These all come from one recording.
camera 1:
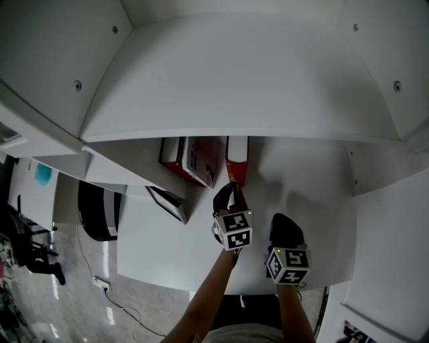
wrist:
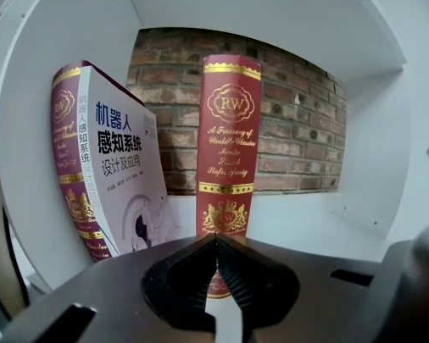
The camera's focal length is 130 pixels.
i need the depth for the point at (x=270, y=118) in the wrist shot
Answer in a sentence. I'd estimate 35.6 cm.
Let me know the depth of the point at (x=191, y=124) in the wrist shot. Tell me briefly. 33.0 cm from the camera.
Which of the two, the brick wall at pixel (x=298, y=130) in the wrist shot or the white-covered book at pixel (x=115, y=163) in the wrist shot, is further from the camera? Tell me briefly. Farther: the brick wall
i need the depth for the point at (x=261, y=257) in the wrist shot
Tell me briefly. Roughly 6.4 cm.
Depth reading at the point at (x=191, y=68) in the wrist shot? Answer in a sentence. It's roughly 29.6 cm from the lens.
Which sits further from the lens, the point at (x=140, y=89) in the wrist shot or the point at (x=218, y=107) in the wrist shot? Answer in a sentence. The point at (x=140, y=89) in the wrist shot, it's more distant.
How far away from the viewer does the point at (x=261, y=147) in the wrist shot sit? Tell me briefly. 37.1 cm from the camera.
